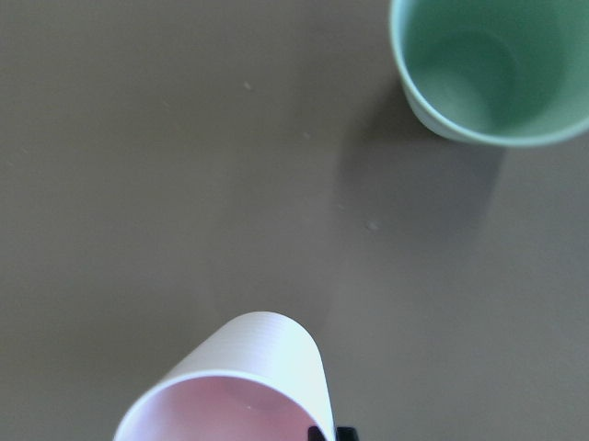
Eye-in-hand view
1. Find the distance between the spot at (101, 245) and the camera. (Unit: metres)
0.257 metres.
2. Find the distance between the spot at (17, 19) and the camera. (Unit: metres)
0.256 metres.
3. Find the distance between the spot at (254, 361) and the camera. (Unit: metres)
0.146 metres.
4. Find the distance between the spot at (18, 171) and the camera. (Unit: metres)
0.264 metres.
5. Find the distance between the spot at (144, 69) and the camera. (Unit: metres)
0.244 metres.
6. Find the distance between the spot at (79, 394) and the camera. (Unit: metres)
0.268 metres.
